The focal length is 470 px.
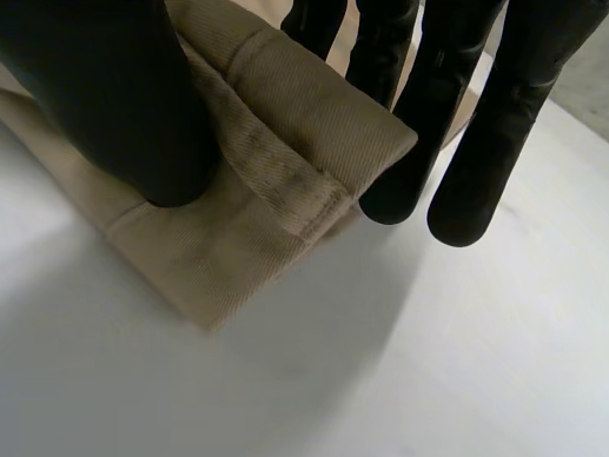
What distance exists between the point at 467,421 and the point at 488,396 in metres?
0.017

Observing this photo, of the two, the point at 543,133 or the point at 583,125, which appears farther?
the point at 583,125

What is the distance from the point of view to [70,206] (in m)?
0.127

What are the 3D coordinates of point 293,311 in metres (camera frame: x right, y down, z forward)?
(-0.003, 0.027, 0.149)

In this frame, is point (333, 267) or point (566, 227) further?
point (566, 227)

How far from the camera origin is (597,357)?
21.1 cm

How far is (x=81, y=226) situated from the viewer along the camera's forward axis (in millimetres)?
124

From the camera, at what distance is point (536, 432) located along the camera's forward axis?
162mm

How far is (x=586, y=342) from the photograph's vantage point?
8.46 inches

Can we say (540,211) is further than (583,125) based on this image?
No

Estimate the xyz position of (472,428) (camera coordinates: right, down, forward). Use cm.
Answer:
(5.5, 6.6, 15.0)

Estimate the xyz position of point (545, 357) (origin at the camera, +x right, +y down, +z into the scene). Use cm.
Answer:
(10.3, 5.5, 19.3)

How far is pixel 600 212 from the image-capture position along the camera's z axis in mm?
352

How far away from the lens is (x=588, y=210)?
34.2 centimetres

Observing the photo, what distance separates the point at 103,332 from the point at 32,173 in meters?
0.051

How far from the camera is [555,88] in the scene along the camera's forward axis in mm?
572

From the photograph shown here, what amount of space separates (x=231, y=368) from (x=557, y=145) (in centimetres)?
41.7

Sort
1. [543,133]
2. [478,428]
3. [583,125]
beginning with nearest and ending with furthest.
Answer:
[478,428] < [543,133] < [583,125]

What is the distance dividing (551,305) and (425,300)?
3.30 inches

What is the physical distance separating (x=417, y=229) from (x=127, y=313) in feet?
0.444

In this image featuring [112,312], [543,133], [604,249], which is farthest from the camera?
[543,133]

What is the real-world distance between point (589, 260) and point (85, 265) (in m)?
0.279

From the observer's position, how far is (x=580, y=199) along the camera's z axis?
35.1 centimetres
